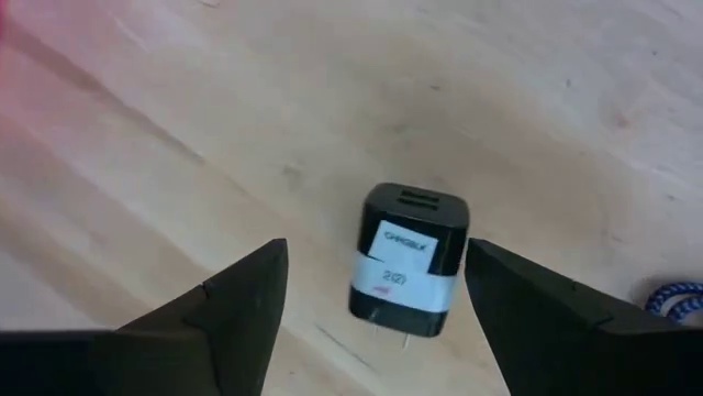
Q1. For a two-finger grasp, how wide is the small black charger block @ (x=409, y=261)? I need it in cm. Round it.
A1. 3 cm

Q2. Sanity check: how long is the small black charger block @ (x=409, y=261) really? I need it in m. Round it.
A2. 0.05 m

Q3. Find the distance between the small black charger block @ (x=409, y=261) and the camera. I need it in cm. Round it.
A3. 10 cm

